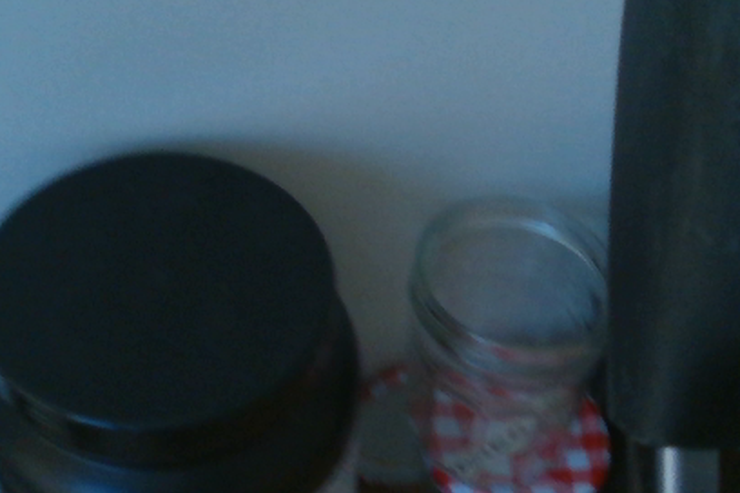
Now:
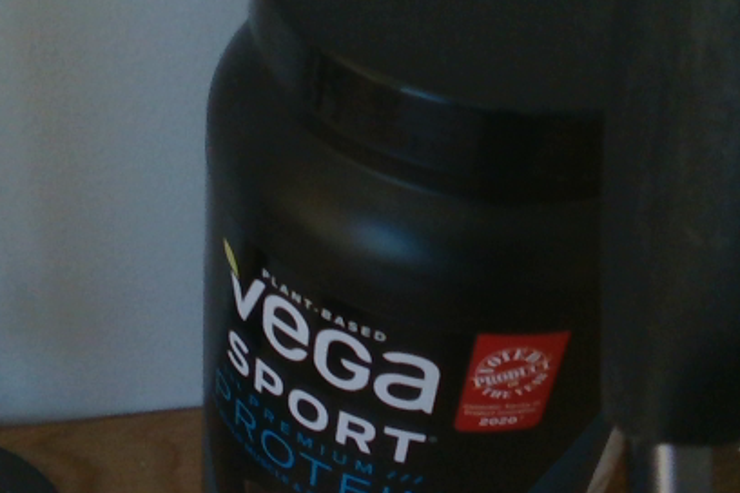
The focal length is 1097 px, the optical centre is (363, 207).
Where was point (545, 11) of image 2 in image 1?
[189, 332]
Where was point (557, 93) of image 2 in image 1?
[172, 414]
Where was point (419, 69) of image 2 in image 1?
[79, 399]
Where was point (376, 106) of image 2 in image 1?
[52, 423]
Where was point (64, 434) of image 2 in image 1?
out of view
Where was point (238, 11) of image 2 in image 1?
hidden
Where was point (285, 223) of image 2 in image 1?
[16, 481]
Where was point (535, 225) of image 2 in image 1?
[176, 491]
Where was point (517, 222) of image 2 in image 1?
[163, 489]
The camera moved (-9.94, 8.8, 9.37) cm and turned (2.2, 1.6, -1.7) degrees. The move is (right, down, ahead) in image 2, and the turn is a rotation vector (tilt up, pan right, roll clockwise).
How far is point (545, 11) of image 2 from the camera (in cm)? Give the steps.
Same point in image 1: (189, 332)
Lens distortion: small
Without the rotation = (189, 332) rotated by (-2.2, -1.6, 1.7) degrees = (152, 370)
Disparity in x = 152 − 545 = -393 px
Pixels from centre = 152 − 363 = -211 px
Depth = (focal length × move right − pixels from centre × move ahead) / disparity = (1097 × (-9.94) − (-211) × 9.37) / (-393) = (-10904.18 − (-1977.07)) / (-393) = -8927.11 / (-393) = 22.7 cm
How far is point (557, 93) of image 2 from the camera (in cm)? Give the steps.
Same point in image 1: (172, 414)
Lens distortion: small
Without the rotation = (172, 414) rotated by (-2.2, -1.6, 1.7) degrees = (132, 453)
Disparity in x = 132 − 557 = -425 px
Pixels from centre = 132 − 363 = -231 px
Depth = (focal length × move right − pixels from centre × move ahead) / disparity = (1097 × (-9.94) − (-231) × 9.37) / (-425) = (-10904.18 − (-2164.47)) / (-425) = -8739.71 / (-425) = 20.6 cm
